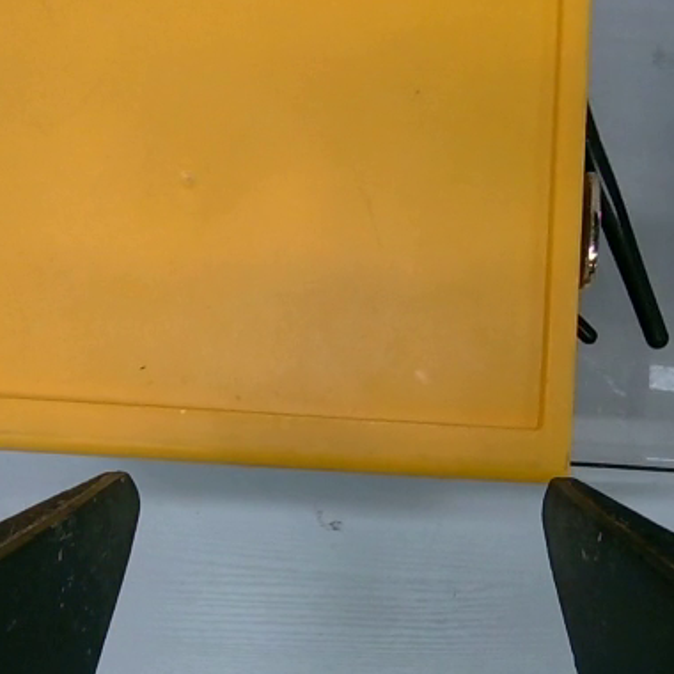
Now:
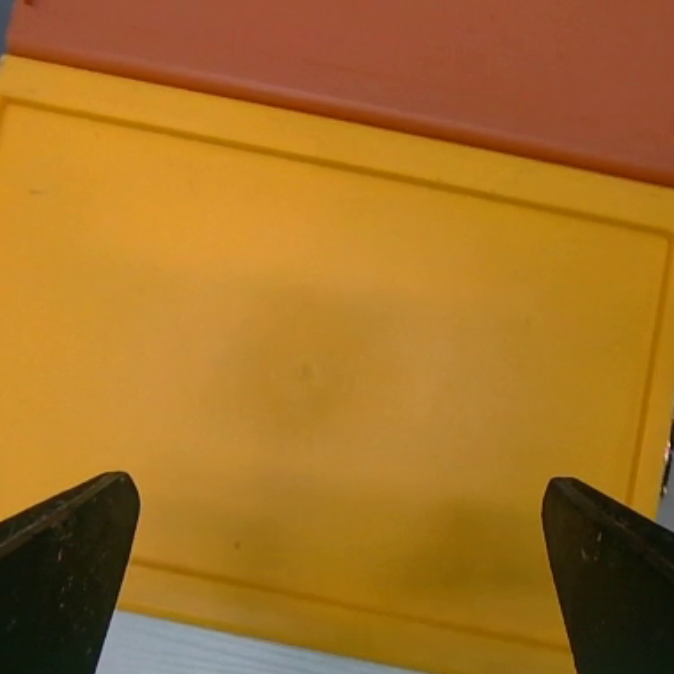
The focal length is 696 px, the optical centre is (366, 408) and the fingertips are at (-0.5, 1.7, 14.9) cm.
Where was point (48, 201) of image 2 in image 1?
out of view
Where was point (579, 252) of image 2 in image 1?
[462, 12]
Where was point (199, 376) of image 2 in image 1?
[83, 198]
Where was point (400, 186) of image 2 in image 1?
out of view
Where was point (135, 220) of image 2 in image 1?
out of view
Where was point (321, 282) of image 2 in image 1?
[194, 84]
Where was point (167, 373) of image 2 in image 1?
[50, 199]
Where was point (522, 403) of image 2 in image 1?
[422, 184]
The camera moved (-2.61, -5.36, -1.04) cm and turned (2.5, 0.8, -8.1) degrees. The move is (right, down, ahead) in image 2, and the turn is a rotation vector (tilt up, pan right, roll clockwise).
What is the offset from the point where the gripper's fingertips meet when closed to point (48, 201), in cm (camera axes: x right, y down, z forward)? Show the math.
Same point in image 1: out of view, so can't triangulate
Depth by eye ≈ 21.6 cm
Right of the camera ≈ -10.0 cm
Down from the camera ≈ -6.5 cm
From the fingertips = (right, down, depth) - fingertips = (-10.0, -6.5, 21.6) - (-0.5, 1.7, 14.9) = (-9.5, -8.2, 6.7) cm
Between the fingers? no
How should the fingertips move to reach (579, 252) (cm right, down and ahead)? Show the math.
Same point in image 1: (462, 12)
Lens distortion: small
Corrected for the turn = (462, 12) rotated by (-2.5, -0.8, 8.1) degrees = (501, 68)
Disparity in y = 68 - 252 = -184 px
Pixels from centre = 68 - 408 = -340 px
Depth = (focal length × move down - pixels from centre × move ahead) / disparity = (696 × (-5.36) - (-340) × (-1.04)) / (-184) = (-3730.56 - 353.6) / (-184) = -4084.16 / (-184) = 22.2 cm
Right of the camera = (x - centre x) × depth / focal length = (579 - 366) × 22.2 / 696 = 6.8 cm
Down from the camera = (y - centre y) × depth / focal length = (252 - 408) × 22.2 / 696 = -5.0 cm
From the fingertips = (right, down, depth) - fingertips = (6.8, -5.0, 22.2) - (-0.5, 1.7, 14.9) = (7.3, -6.7, 7.3) cm
Between the fingers? no
